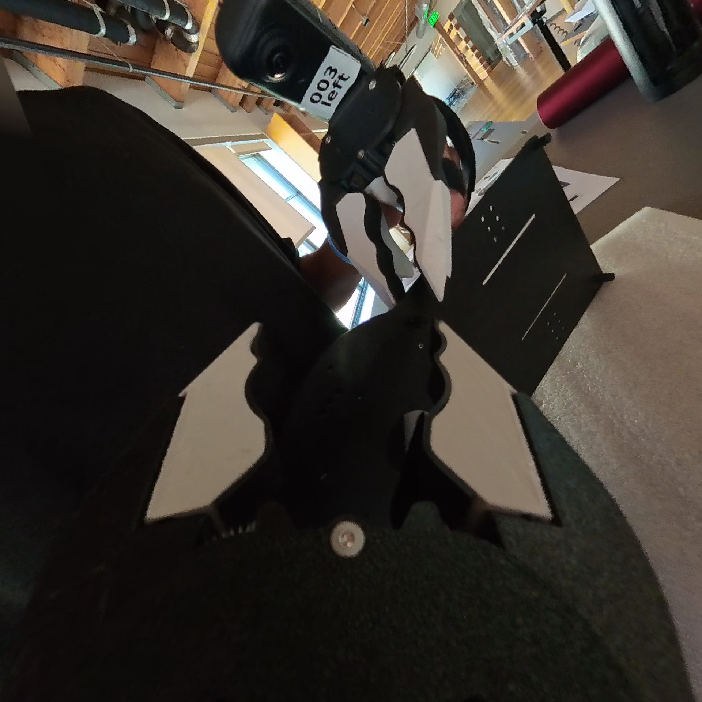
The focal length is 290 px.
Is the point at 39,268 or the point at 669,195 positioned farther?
the point at 669,195

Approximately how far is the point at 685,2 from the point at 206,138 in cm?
386.8

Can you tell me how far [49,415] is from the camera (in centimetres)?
16.4

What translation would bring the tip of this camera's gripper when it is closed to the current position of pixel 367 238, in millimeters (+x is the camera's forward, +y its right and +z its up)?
(34, 11, 56)

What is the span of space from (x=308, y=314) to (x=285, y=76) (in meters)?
0.170

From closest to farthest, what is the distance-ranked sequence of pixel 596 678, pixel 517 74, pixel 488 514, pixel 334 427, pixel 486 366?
pixel 596 678 → pixel 488 514 → pixel 486 366 → pixel 334 427 → pixel 517 74

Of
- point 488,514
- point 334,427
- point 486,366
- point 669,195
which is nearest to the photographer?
point 488,514

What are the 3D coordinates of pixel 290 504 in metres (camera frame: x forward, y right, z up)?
(0.143, -0.029, -0.075)

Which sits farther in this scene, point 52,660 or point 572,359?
point 572,359

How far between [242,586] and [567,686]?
45 millimetres

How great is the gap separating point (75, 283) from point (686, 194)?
445 millimetres

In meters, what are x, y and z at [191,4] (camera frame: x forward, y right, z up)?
(2.483, -1.348, 2.917)

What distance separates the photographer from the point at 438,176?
15.5 centimetres

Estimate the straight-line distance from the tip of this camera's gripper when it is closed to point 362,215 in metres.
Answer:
0.082

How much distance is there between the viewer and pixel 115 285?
196mm

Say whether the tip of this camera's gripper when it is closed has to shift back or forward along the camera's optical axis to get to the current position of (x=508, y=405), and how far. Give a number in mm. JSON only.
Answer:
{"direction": "back", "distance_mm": 68}

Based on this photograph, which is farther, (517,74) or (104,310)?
(517,74)

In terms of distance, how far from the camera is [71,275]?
0.600 ft

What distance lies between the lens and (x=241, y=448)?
0.072 meters

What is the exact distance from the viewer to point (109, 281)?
0.195 metres

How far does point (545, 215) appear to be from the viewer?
8.02 inches

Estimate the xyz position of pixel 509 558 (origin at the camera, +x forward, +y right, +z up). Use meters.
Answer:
(0.049, 0.026, -0.034)

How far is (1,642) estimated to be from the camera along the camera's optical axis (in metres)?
0.148

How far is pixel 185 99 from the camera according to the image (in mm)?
3046

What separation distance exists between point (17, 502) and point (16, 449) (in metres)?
0.027

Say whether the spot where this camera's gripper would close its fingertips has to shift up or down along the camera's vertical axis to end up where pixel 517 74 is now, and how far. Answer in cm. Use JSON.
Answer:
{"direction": "up", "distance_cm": 422.4}

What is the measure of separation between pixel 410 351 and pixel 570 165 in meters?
0.429
